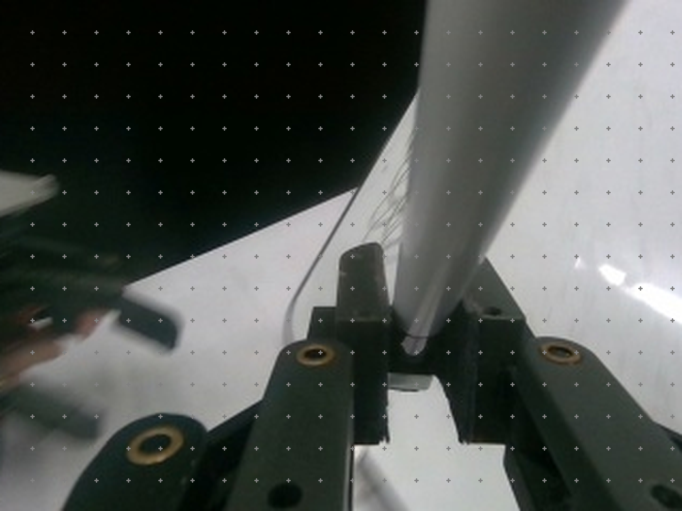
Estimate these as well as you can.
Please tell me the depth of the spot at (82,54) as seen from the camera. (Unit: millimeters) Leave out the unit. 431
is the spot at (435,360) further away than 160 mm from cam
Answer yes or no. no
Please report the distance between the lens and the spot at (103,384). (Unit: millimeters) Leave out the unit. 363
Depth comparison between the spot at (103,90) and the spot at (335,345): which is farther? spot at (103,90)
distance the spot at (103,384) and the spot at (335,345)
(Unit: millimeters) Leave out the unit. 350
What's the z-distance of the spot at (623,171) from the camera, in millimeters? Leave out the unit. 177
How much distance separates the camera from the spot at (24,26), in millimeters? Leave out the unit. 408
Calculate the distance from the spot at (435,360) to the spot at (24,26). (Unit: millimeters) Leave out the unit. 478
